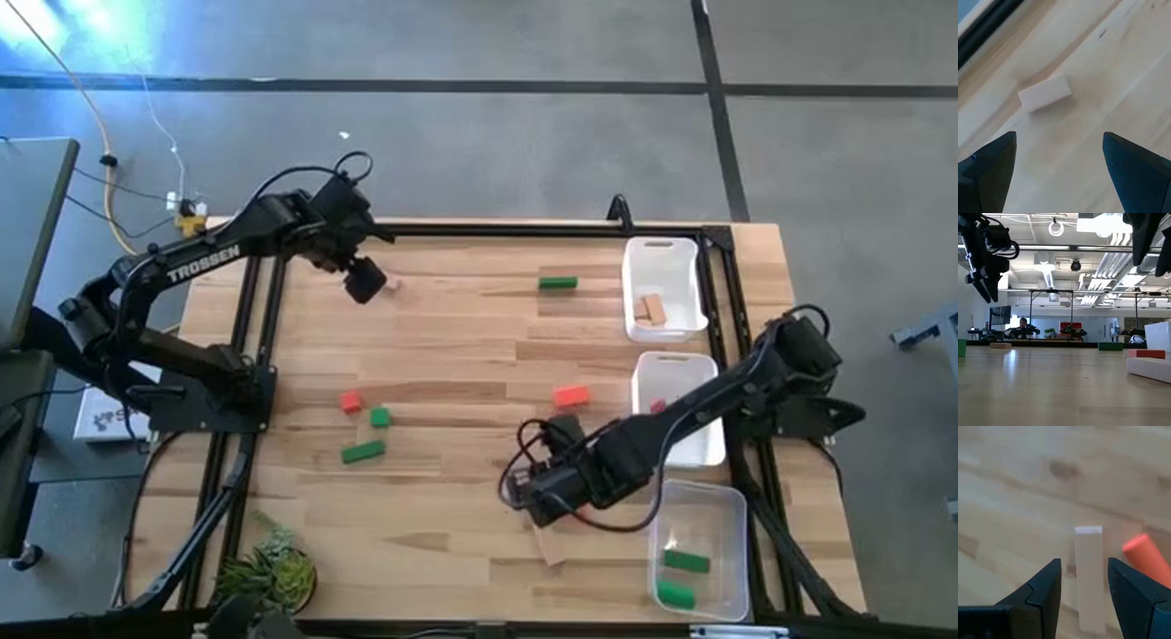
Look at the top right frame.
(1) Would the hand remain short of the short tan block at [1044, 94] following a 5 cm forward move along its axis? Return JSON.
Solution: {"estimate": true}
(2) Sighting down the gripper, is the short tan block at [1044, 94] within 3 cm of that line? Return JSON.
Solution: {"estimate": true}
